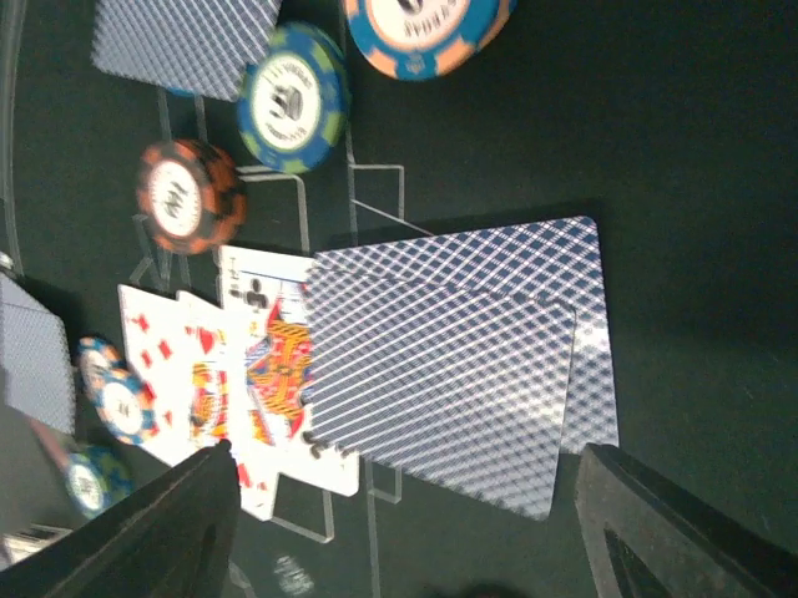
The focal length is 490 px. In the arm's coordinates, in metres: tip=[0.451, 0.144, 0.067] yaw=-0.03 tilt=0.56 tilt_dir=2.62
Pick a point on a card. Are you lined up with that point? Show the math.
Card: at (262, 283)
Where the gripper would land: (492, 387)
Gap right in the image ≈ -0.086 m
Gap up in the image ≈ 0.023 m
Image right, in the arm's axes = (cos(yaw), sin(yaw)) = (cos(-0.03), sin(-0.03)) = (1.000, -0.030)
Image up, in the arm's axes = (-sin(yaw), cos(yaw)) = (0.030, 1.000)
Move = gap right · image right + gap up · image up = -0.086 · (1.000, -0.030) + 0.023 · (0.030, 1.000) = (-0.085, 0.026) m
New position = tip + move = (0.451, 0.144) + (-0.085, 0.026) = (0.366, 0.170) m
Distance to move = √((-0.085)² + 0.026²) = 0.089 m
Lined up (within 0.02 m)? 0.089 ≥ 0.02, so no
